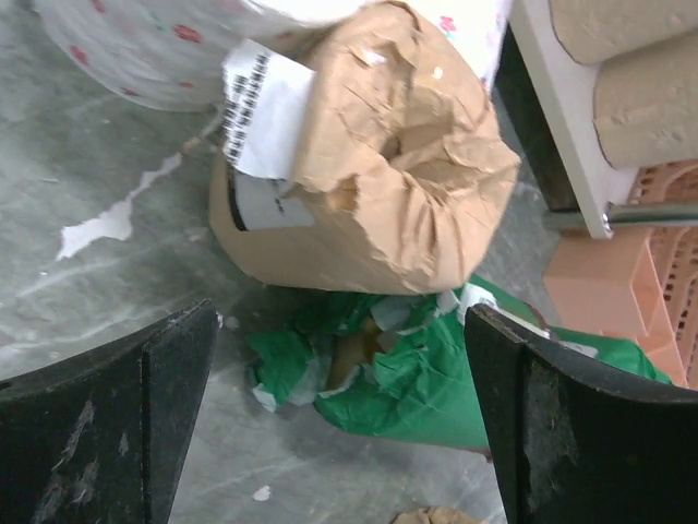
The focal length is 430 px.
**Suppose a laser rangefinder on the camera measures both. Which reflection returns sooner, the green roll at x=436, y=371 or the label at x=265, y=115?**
The label

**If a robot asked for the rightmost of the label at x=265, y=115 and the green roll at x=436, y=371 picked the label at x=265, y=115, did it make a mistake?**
Yes

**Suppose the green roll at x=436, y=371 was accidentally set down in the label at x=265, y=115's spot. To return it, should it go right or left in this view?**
Right

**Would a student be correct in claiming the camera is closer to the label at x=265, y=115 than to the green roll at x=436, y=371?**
Yes

